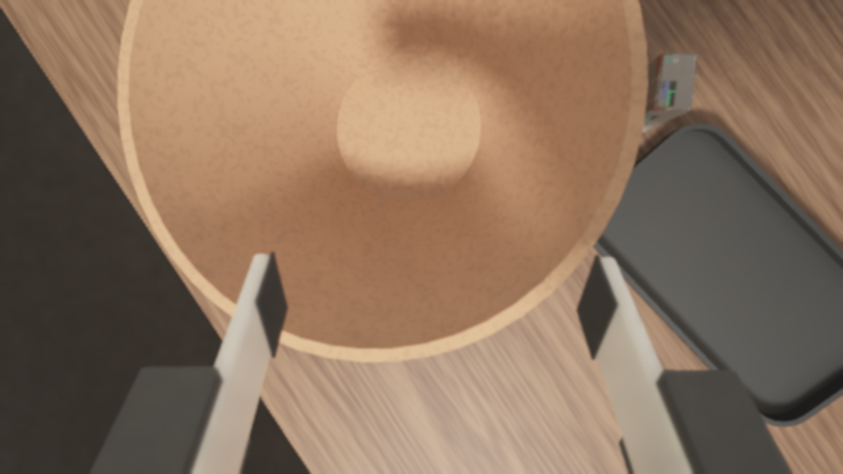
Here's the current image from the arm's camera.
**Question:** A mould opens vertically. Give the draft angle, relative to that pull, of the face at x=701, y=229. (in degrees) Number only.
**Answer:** 90

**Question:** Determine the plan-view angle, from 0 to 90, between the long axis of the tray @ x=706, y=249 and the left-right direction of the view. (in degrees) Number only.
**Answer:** 47

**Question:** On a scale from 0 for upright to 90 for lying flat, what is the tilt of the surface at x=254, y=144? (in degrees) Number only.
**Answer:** 32

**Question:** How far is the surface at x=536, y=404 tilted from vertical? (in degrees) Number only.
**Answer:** 90

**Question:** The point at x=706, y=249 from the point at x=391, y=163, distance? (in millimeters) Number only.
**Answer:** 158

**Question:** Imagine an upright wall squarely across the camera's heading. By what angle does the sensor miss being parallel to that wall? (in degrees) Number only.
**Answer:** 79

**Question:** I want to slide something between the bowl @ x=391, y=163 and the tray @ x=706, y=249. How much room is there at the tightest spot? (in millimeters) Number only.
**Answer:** 44

